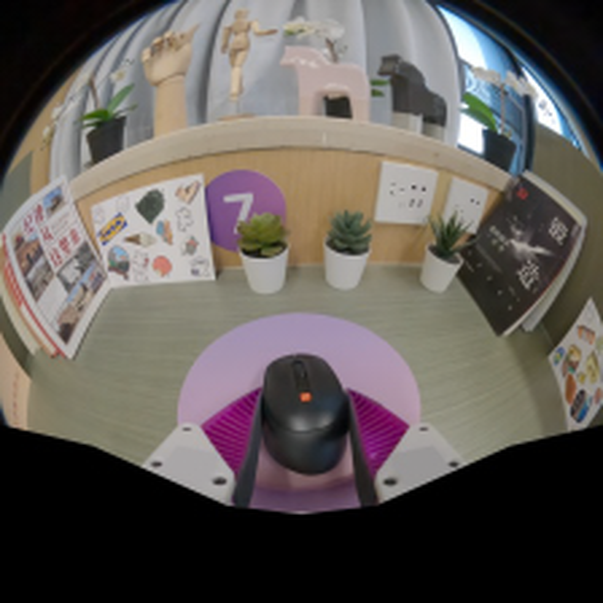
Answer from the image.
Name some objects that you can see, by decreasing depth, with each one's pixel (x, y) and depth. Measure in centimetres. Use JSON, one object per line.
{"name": "small potted succulent", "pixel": [442, 259], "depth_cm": 30.0}
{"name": "small potted succulent", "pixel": [345, 246], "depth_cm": 28.4}
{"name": "white power outlet", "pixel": [469, 200], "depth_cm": 28.0}
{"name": "white power outlet", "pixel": [405, 195], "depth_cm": 27.9}
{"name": "white sticker sheet", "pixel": [157, 232], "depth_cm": 27.5}
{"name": "small potted succulent", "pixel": [262, 238], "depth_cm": 26.5}
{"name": "purple round mouse pad", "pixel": [232, 367], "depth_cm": 21.9}

